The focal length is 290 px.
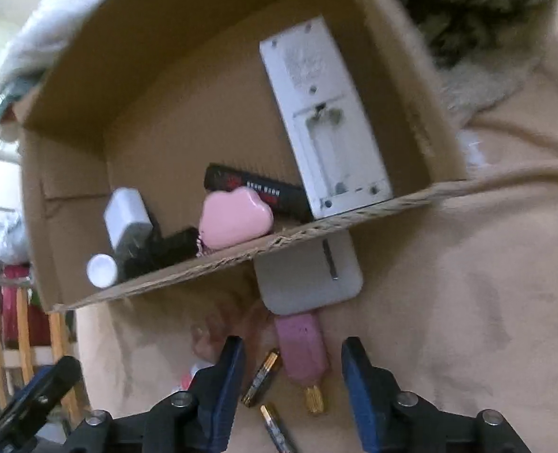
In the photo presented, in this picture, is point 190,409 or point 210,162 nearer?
point 190,409

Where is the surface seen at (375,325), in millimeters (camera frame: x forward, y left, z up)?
(139, -50, -51)

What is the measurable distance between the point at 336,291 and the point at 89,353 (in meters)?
0.330

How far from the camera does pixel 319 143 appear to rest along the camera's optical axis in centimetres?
15.4

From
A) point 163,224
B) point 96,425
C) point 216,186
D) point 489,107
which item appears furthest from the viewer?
point 163,224

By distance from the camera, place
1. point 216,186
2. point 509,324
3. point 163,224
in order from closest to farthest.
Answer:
point 509,324 < point 216,186 < point 163,224

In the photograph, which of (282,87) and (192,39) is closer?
(282,87)

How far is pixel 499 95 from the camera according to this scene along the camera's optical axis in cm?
12.2

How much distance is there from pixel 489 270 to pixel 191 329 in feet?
0.650

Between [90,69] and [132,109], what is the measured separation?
7.5 centimetres

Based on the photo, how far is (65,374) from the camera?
0.423 feet

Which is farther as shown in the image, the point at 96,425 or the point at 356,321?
the point at 356,321

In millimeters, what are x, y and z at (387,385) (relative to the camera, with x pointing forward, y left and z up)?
(77, -34, -49)

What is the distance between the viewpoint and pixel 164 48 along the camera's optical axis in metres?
0.196

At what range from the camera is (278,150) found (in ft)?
0.606

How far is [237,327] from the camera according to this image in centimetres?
18.1

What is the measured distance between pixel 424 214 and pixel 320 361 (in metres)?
0.097

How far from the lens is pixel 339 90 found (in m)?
0.146

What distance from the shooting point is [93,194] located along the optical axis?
0.253 metres

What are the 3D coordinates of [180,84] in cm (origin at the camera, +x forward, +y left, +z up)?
(22.1, 8.5, 12.6)

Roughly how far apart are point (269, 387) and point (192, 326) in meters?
0.076

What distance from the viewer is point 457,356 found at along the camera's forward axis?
113mm

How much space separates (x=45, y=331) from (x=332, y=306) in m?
1.933
